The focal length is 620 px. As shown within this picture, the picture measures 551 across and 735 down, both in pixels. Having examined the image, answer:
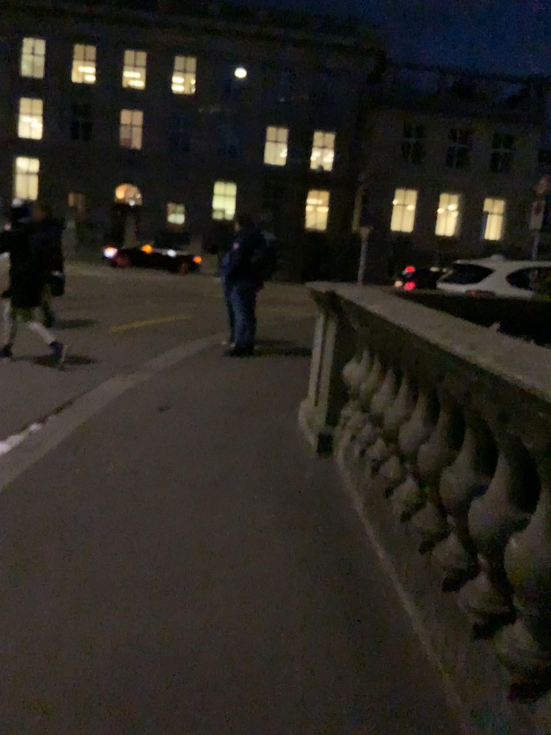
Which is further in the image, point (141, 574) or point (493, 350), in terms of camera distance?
point (141, 574)

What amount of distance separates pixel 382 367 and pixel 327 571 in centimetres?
104

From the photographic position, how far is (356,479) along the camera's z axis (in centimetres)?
327

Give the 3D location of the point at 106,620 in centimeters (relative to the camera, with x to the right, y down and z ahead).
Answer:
(-58, 90, 213)

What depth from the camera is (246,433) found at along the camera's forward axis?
429 centimetres

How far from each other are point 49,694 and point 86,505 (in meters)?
1.27

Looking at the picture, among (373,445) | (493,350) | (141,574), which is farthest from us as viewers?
(373,445)

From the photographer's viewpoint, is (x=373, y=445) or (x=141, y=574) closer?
(x=141, y=574)

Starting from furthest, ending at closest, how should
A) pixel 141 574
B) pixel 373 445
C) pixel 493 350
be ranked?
1. pixel 373 445
2. pixel 141 574
3. pixel 493 350

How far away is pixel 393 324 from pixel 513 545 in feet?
3.60

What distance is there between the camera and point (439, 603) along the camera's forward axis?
207 cm

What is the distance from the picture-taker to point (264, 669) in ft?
6.35

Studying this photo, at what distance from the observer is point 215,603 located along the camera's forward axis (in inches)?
89.3

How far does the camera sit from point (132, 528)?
110 inches

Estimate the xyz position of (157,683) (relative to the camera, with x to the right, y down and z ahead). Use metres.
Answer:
(-0.35, 0.97, 1.85)

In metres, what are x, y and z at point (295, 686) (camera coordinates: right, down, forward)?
(0.06, 0.99, 1.87)

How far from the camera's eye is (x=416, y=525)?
2.42 meters

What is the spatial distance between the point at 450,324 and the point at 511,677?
1.12 m

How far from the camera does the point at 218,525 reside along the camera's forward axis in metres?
2.88

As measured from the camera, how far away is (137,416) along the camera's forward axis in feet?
14.8

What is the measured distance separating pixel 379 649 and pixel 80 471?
200 cm

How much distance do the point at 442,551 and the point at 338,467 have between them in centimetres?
152
